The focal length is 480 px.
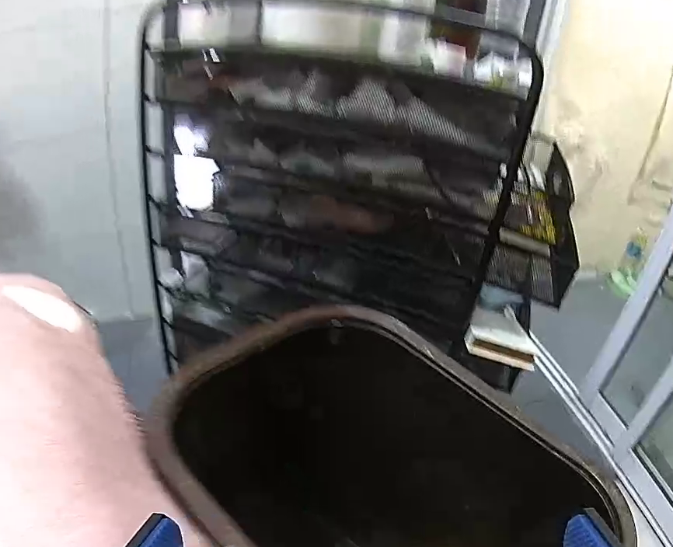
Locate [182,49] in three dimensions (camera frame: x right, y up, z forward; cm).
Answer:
(-19.5, 29.2, 53.8)

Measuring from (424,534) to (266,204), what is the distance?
0.46 meters

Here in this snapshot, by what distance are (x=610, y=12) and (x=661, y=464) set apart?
1.37 meters

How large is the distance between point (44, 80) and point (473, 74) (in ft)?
3.23

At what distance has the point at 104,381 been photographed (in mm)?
285

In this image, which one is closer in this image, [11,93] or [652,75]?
[11,93]

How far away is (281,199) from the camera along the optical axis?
63.7 cm

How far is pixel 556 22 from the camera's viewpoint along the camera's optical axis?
1176 millimetres

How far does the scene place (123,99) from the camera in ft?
3.39

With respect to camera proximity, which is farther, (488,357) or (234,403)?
(488,357)

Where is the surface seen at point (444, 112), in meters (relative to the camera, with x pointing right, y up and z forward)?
(0.111, 0.178, 0.488)

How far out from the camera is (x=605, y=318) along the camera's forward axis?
5.264ft

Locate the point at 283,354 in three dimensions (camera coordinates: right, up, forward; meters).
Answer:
(-0.041, -0.061, 0.360)

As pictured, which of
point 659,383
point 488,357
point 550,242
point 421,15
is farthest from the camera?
point 659,383

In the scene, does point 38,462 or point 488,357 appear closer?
point 38,462

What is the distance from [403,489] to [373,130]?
1.208 feet

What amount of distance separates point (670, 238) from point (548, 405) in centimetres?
57.3

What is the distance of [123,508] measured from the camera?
0.18 metres

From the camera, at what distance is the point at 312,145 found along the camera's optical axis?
22.24 inches

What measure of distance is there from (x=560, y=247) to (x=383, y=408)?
0.29 metres

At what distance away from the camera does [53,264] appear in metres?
1.17

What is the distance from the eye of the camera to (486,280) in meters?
0.55

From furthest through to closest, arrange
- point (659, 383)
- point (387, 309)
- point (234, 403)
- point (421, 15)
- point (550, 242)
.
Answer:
1. point (659, 383)
2. point (387, 309)
3. point (550, 242)
4. point (421, 15)
5. point (234, 403)
